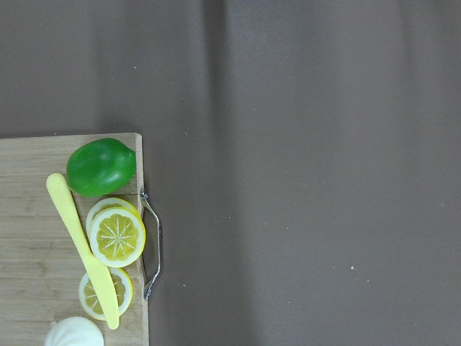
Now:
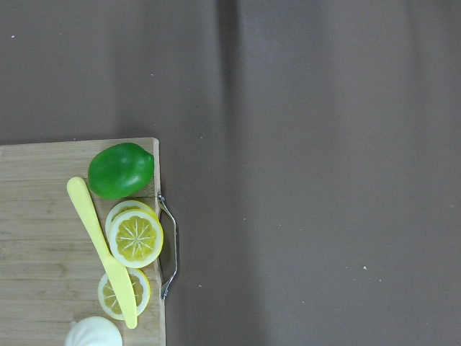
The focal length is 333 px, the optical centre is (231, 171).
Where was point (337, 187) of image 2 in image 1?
[325, 185]
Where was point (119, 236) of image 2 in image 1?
[100, 235]
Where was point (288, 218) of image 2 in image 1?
[274, 216]
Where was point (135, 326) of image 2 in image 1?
[116, 326]
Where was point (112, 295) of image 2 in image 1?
[93, 294]
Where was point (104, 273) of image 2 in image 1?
[85, 272]
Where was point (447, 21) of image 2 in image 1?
[440, 15]
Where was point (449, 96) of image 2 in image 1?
[441, 93]
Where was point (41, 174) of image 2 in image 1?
[20, 169]
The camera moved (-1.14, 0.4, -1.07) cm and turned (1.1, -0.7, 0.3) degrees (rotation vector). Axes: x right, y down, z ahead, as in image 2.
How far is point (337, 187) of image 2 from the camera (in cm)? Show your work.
In image 1: (325, 185)
Lens distortion: small
Corrected for the turn = (325, 185) rotated by (-1.1, 0.7, -0.3) degrees = (330, 191)
Parallax in x = 330 - 337 = -7 px, too small to triangulate
Depth ≈ 35.4 cm
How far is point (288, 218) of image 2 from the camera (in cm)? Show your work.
In image 1: (274, 216)
Lens distortion: small
Corrected for the turn = (274, 216) rotated by (-1.1, 0.7, -0.3) degrees = (279, 222)
Parallax in x = 279 - 288 = -9 px, too small to triangulate
Depth ≈ 35.9 cm
